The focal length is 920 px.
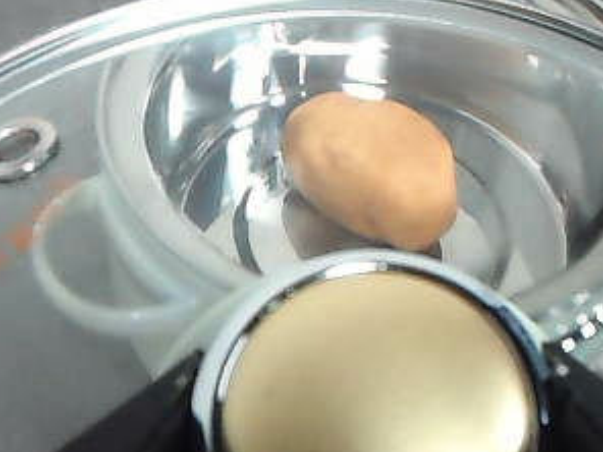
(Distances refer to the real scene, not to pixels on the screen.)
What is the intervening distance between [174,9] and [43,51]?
0.099 ft

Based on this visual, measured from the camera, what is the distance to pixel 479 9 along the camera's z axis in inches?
8.47

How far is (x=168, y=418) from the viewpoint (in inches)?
4.28

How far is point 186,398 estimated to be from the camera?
11.5 centimetres

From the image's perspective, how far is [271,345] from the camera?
0.11 m

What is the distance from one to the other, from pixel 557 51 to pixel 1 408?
0.14m

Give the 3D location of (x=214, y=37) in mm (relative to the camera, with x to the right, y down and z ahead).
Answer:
(-20, -44, 216)

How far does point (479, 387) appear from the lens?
0.11 m

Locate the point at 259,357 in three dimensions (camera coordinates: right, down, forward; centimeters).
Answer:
(-0.5, 1.6, 11.1)

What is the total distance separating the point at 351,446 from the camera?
10.5cm

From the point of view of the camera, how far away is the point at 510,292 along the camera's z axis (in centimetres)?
21.6

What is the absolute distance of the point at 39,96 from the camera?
0.673 ft

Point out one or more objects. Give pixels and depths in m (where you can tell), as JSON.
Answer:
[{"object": "potato", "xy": [367, 167]}, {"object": "lid", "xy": [13, 294], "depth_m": 0.195}]
